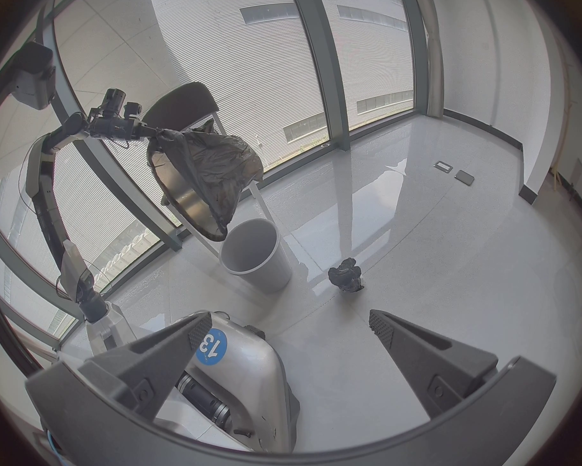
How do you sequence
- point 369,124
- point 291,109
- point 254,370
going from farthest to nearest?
point 369,124 → point 291,109 → point 254,370

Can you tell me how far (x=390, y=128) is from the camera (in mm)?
1337

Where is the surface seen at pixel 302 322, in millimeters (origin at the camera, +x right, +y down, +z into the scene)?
(41, 330, 563)

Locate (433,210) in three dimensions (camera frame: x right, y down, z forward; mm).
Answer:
(729, -115, 679)

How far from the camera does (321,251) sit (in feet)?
2.39

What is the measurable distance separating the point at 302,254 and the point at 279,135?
873 millimetres

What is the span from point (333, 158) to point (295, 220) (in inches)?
26.44

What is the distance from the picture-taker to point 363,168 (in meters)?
1.03

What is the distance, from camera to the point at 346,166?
3.592 ft

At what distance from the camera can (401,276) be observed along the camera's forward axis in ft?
1.83

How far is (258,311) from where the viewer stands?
633mm

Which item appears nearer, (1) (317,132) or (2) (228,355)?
(2) (228,355)

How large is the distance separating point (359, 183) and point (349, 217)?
29.1 cm

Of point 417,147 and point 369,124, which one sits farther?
point 369,124

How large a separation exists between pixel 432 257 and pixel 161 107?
4.598 feet

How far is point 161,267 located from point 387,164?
1.73 metres

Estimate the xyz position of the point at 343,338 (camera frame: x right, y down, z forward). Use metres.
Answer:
(0.181, 0.359, 0.490)

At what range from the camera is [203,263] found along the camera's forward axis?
0.87 metres

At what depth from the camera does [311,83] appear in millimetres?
928

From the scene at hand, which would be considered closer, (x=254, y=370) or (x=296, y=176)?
(x=254, y=370)

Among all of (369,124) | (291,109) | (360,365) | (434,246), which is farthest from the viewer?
(369,124)

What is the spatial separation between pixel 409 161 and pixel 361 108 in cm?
70.9

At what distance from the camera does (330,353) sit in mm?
472
